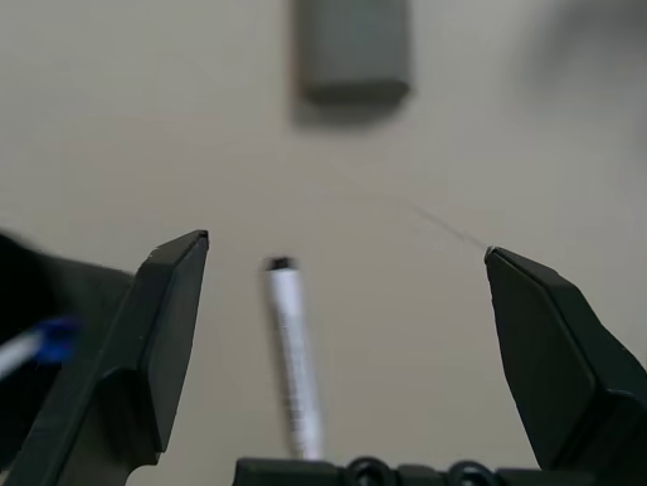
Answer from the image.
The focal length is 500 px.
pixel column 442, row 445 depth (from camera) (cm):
26.9
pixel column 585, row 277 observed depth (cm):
28.7
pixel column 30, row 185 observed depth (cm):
28.4
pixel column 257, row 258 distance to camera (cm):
28.3
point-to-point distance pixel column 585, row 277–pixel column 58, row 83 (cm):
33.1
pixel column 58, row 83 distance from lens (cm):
29.3
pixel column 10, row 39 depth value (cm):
29.6
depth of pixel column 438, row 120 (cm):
29.8
